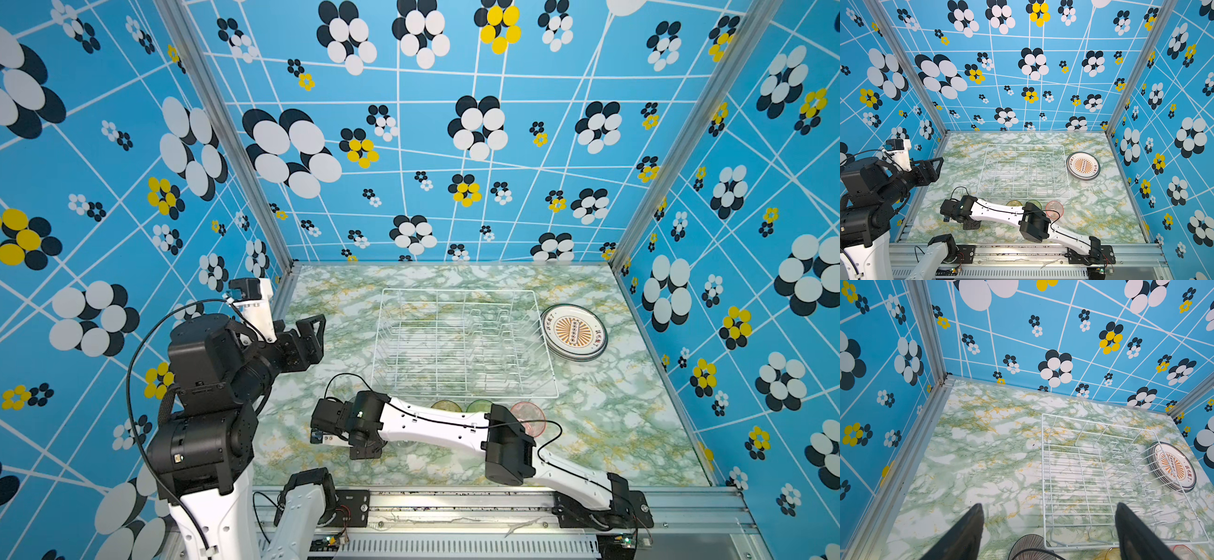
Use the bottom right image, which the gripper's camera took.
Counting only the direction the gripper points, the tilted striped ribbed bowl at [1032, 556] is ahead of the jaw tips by 6 in.
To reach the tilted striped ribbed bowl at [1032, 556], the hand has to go left.
